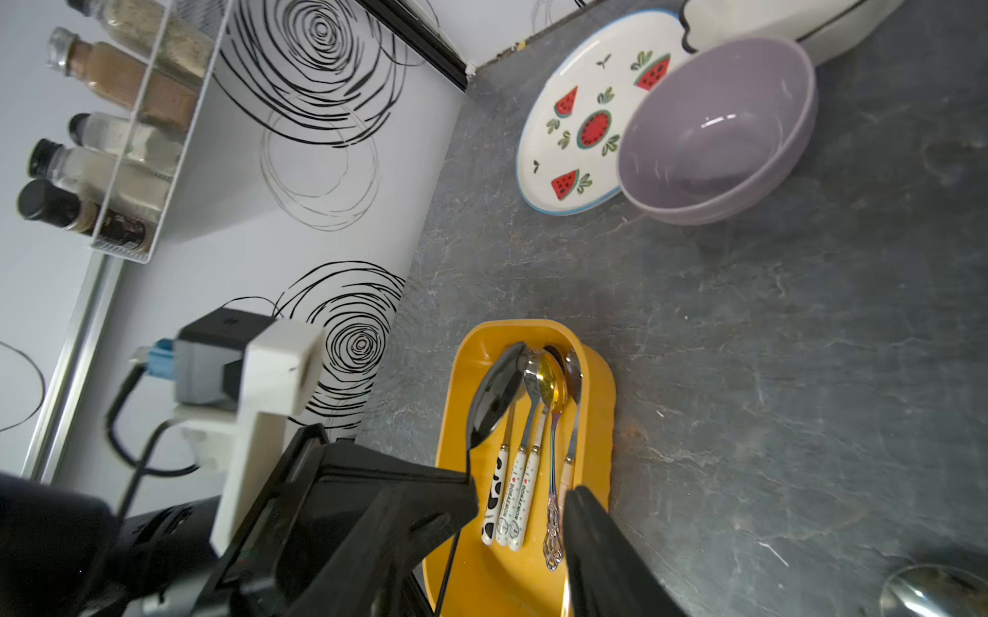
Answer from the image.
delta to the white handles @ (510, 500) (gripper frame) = Right: 24mm / down: 212mm / forward: 155mm.
